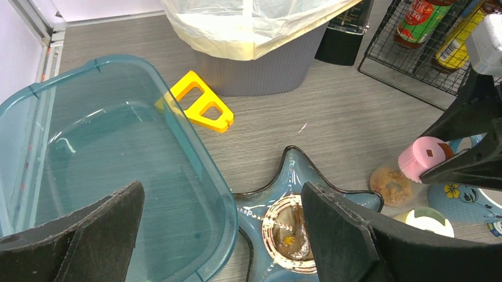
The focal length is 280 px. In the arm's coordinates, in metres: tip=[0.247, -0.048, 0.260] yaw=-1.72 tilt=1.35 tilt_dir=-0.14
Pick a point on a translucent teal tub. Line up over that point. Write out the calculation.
Translucent teal tub: at (80, 136)
Going straight down, the gripper lands at: (232, 242)
Gap right in the image: about -0.256 m
Gap up in the image: about 0.186 m
Image right, in the arm's axes = (cos(yaw), sin(yaw)) = (cos(-1.72), sin(-1.72)) = (-0.149, -0.989)
Image up, in the arm's axes = (-sin(yaw), cos(yaw)) = (0.989, -0.149)
Move = gap right * image right + gap up * image up = -0.256 * (-0.149, -0.989) + 0.186 * (0.989, -0.149) = (0.222, 0.225) m
Goal = tip + move = (0.247, -0.048) + (0.222, 0.225) = (0.469, 0.177) m
Length of the move = sqrt(0.222^2 + 0.225^2) = 0.316 m
Already lined up (within 0.02 m)? 0.316 >= 0.02, so no
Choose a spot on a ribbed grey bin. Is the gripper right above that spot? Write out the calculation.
Ribbed grey bin: at (272, 74)
Going straight down, the gripper lands at: (232, 242)
Gap right in the image: about 0.065 m
Gap up in the image: about 0.262 m
Image right, in the arm's axes = (cos(yaw), sin(yaw)) = (cos(-1.72), sin(-1.72)) = (-0.149, -0.989)
Image up, in the arm's axes = (-sin(yaw), cos(yaw)) = (0.989, -0.149)
Move = gap right * image right + gap up * image up = 0.065 * (-0.149, -0.989) + 0.262 * (0.989, -0.149) = (0.249, -0.103) m
Goal = tip + move = (0.247, -0.048) + (0.249, -0.103) = (0.496, -0.151) m
Length of the move = sqrt(0.249^2 + (-0.103)^2) = 0.269 m
Lined up (within 0.02 m)? 0.269 >= 0.02, so no
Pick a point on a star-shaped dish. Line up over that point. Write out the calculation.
Star-shaped dish: at (272, 225)
Going straight down, the gripper lands at: (232, 242)
Gap right in the image: about 0.054 m
Gap up in the image: about 0.033 m
Image right, in the arm's axes = (cos(yaw), sin(yaw)) = (cos(-1.72), sin(-1.72)) = (-0.149, -0.989)
Image up, in the arm's axes = (-sin(yaw), cos(yaw)) = (0.989, -0.149)
Move = gap right * image right + gap up * image up = 0.054 * (-0.149, -0.989) + 0.033 * (0.989, -0.149) = (0.025, -0.058) m
Goal = tip + move = (0.247, -0.048) + (0.025, -0.058) = (0.272, -0.106) m
Length of the move = sqrt(0.025^2 + (-0.058)^2) = 0.063 m
Already lined up (within 0.02 m)? 0.063 >= 0.02, so no
